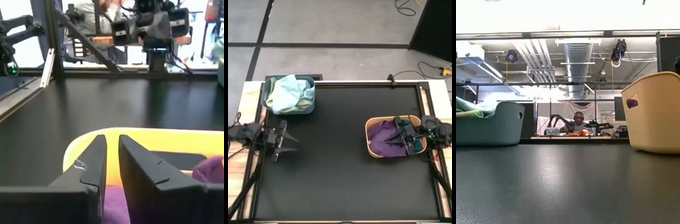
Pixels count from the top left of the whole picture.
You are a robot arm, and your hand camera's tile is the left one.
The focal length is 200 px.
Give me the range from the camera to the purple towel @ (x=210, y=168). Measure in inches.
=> roughly 7.1 inches
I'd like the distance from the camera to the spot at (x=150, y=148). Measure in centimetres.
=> roughly 18.7 centimetres
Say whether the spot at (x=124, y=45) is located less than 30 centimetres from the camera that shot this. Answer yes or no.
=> no
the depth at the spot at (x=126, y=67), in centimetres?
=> roughly 76.9 centimetres
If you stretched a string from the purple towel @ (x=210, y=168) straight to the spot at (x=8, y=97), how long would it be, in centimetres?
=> roughly 311.1 centimetres
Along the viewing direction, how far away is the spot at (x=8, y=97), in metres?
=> roughly 2.841 metres
